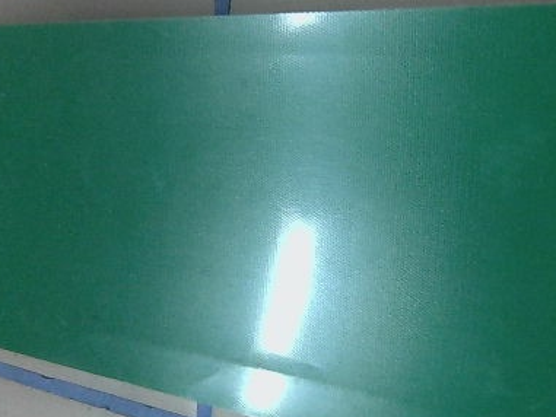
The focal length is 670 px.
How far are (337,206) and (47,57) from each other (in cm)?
15.8

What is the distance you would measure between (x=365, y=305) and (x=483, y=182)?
60 mm

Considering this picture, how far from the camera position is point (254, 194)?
256mm

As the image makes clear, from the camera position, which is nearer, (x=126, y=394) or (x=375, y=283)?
(x=375, y=283)

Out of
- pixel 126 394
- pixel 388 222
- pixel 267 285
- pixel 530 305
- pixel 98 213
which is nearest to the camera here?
pixel 530 305

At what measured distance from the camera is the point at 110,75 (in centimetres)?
29.3

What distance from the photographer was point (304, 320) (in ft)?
0.808

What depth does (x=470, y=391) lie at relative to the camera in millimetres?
213

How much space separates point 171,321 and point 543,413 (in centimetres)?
15.0

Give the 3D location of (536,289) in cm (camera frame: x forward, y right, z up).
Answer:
(20.1, 8.0, -2.5)

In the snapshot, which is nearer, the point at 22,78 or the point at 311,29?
the point at 311,29

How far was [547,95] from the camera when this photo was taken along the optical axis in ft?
0.646

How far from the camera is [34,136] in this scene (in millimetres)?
321

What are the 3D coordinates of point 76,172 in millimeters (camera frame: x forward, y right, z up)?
(307, -87, 16)

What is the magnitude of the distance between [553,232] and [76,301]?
20.8cm

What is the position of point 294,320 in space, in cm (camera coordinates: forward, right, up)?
(24.9, 0.6, -4.1)

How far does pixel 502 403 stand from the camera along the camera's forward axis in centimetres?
20.8

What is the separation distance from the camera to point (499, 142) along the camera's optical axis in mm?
206

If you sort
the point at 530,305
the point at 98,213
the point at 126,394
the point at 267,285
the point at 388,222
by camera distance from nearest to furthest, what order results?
the point at 530,305, the point at 388,222, the point at 267,285, the point at 98,213, the point at 126,394

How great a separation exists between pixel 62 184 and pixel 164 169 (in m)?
0.059

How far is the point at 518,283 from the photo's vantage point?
0.204 meters
